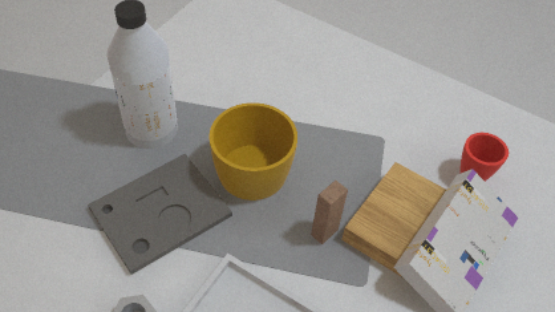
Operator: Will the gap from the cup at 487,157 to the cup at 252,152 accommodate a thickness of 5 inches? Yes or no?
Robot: Yes.
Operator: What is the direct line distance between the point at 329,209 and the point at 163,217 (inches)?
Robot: 7
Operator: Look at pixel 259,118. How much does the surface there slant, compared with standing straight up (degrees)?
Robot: 5
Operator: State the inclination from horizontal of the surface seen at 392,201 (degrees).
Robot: 0
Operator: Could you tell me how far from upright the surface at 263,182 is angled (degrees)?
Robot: 6
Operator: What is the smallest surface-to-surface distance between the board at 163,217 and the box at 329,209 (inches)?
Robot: 3
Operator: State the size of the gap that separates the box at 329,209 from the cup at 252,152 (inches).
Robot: 2
